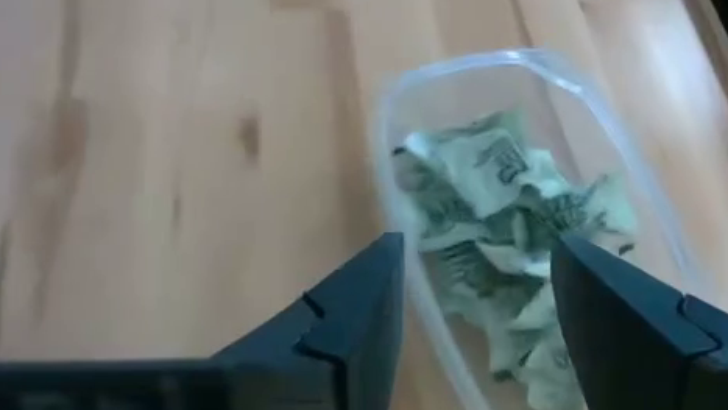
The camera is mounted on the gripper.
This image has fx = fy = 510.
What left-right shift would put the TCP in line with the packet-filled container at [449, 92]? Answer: Left: 0.7 centimeters
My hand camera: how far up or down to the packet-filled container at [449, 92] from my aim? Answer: Up: 0.7 centimeters
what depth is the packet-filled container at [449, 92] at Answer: Approx. 24.3 centimeters
